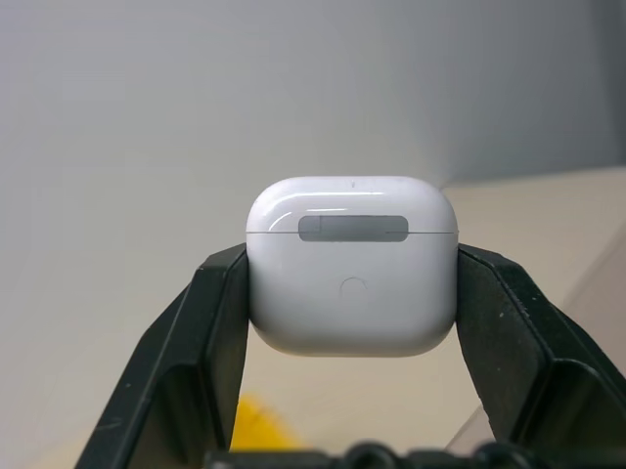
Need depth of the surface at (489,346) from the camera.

2.9 inches.

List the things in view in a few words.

White case, black gripper fingers, blurry yellow object

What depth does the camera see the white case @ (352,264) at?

3.4 inches.

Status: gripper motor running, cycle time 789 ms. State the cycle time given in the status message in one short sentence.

The cycle time is 789 ms.

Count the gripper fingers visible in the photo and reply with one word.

Two

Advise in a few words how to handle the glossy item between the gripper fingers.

Grip gently to avoid scratching it

